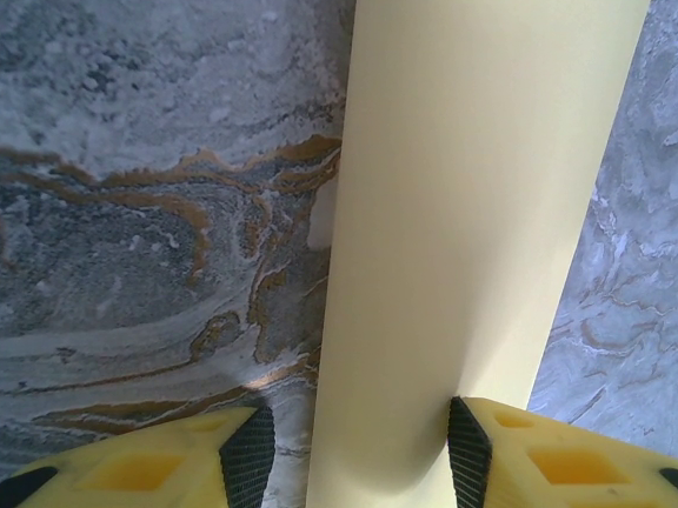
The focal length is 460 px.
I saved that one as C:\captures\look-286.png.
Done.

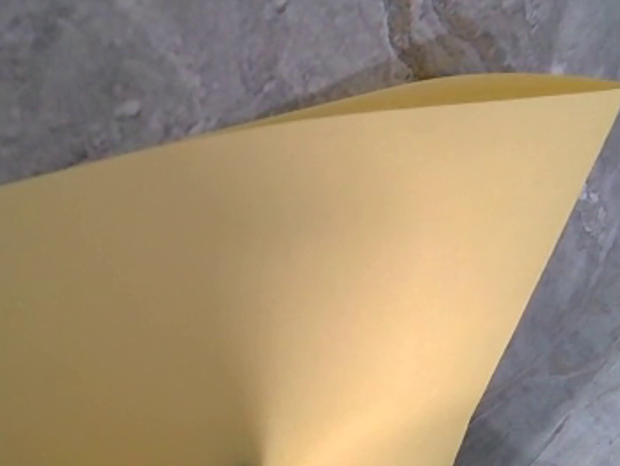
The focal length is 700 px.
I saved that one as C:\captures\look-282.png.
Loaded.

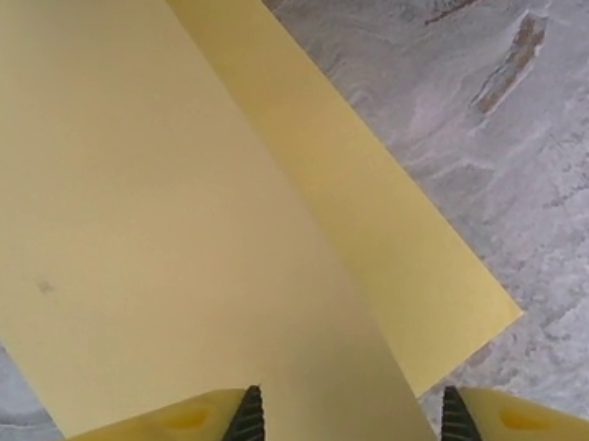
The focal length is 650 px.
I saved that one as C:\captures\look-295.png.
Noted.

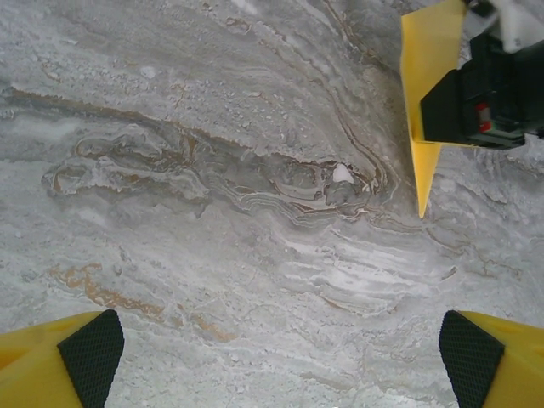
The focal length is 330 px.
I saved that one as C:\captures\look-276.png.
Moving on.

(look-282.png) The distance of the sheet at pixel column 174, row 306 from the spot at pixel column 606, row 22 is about 8.1 centimetres.
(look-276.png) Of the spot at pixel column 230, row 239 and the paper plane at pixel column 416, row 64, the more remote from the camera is the paper plane at pixel column 416, row 64.
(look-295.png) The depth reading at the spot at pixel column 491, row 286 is 13.5 centimetres.
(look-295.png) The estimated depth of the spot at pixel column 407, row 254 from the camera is 13.8 centimetres.
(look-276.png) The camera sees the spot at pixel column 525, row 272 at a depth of 37.3 centimetres.
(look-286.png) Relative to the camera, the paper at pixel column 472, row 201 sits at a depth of 8.5 centimetres.
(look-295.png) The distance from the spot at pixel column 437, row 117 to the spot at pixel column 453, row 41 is 1.7 centimetres.
